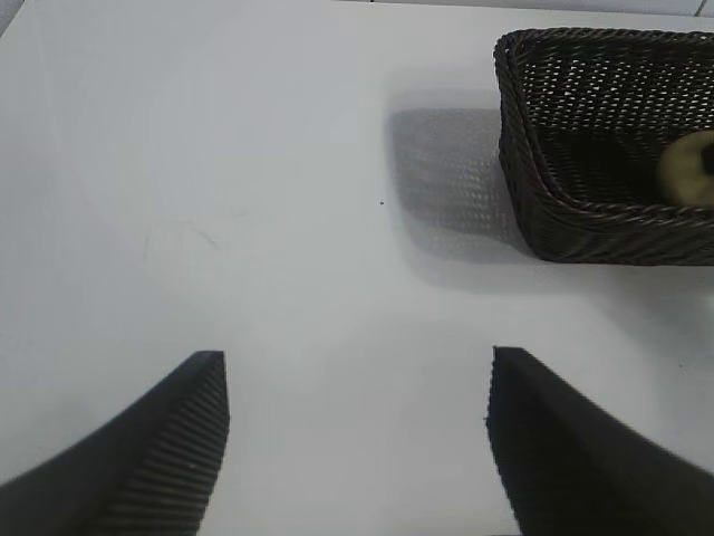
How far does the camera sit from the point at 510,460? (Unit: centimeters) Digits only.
11
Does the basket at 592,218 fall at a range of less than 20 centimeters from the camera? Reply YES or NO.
NO
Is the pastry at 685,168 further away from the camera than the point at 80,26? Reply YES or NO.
NO
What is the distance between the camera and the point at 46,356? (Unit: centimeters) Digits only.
37
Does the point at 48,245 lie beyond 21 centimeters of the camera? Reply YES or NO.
YES
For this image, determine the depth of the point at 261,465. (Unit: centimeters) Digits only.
34
